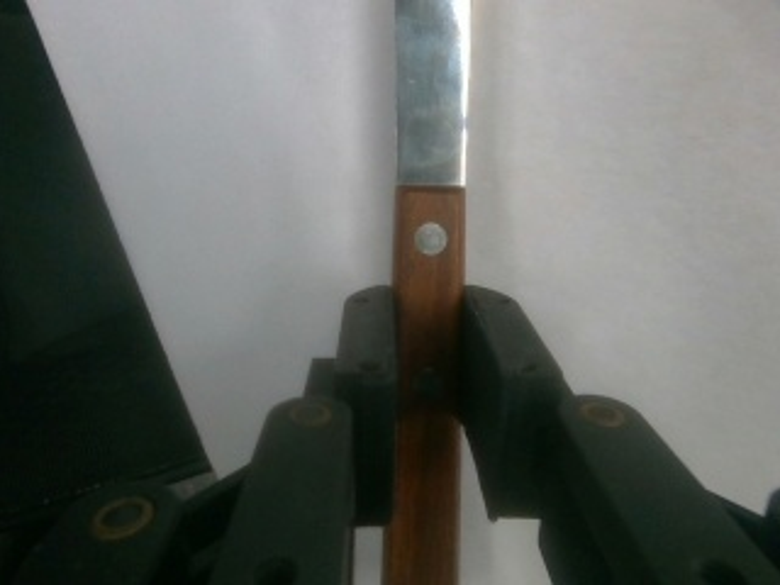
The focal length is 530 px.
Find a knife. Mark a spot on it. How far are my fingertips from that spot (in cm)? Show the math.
Where the fingertips would meet: pixel (421, 323), depth ~ 11.2 cm
Knife: pixel (432, 437), depth ~ 8.8 cm
Ahead = object depth - fingertip depth = 8.8 - 11.2 = -2.4 cm
Right of the fingertips ~ 0.0 cm
Down from the fingertips ~ 1.7 cm
Total distance = sqrt(ahead**2 + right**2 + down**2) = sqrt((-2.4)**2 + 0.0**2 + 1.7**2) = 2.9 cm
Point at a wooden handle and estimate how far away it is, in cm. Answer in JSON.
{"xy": [420, 539], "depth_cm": 8.8}
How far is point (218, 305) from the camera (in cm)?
12.9
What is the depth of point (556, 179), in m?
0.123
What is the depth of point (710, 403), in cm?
13.2
